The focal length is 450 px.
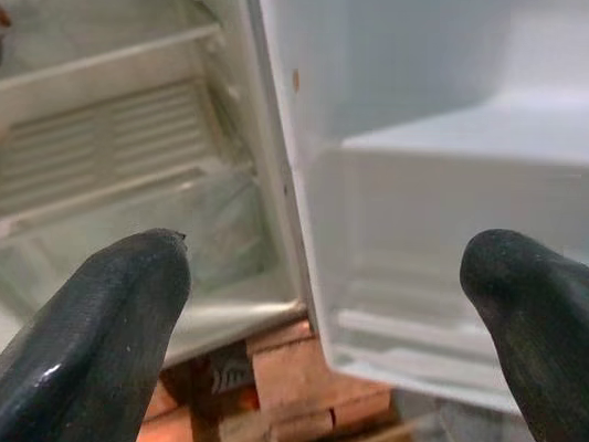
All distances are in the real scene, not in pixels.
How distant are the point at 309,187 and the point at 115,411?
0.312 m

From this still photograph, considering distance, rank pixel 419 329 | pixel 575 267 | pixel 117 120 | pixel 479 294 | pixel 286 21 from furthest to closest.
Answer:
pixel 117 120 → pixel 419 329 → pixel 286 21 → pixel 479 294 → pixel 575 267

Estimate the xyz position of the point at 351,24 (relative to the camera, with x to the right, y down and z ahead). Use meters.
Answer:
(0.044, -0.148, 0.338)

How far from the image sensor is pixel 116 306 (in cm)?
6.6

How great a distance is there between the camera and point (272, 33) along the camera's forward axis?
28.4 cm

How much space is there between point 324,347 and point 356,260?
0.123 meters

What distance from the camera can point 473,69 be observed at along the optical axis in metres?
0.337

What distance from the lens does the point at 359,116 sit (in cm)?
35.7

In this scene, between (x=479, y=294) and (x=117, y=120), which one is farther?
(x=117, y=120)

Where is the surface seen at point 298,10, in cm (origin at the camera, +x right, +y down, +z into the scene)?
(0.3, -13.4, 28.6)

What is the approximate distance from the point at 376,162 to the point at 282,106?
8.6cm

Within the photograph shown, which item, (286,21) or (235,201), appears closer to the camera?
(286,21)

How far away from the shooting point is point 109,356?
0.210 feet

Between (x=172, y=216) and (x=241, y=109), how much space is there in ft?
0.598

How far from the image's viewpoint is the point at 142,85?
2.461ft

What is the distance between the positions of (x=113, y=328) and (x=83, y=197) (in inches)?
21.74

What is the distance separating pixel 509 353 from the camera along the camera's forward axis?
0.084m

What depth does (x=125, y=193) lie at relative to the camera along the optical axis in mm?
575

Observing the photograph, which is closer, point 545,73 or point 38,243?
point 545,73

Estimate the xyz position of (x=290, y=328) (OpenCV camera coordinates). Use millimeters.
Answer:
(-7, 179, 735)

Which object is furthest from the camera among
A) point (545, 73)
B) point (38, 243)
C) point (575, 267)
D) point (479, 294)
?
point (38, 243)

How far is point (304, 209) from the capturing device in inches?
15.36

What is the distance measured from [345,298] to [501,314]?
0.408m
